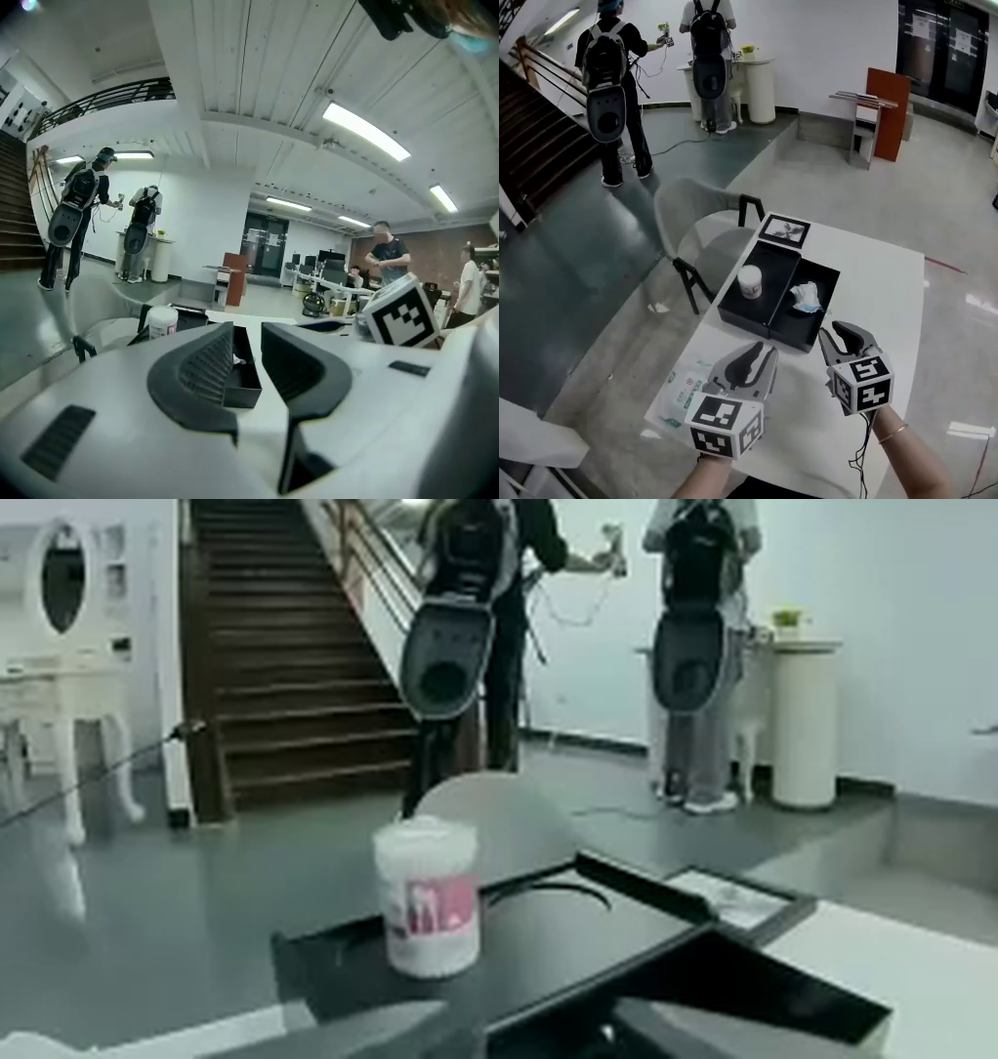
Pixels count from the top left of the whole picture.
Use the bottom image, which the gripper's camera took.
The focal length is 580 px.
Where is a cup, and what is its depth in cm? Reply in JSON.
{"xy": [426, 895], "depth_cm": 29.7}
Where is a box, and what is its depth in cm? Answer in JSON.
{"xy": [632, 979], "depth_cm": 31.3}
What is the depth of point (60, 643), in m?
2.46
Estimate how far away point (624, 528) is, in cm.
394.6
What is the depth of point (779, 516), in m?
2.97
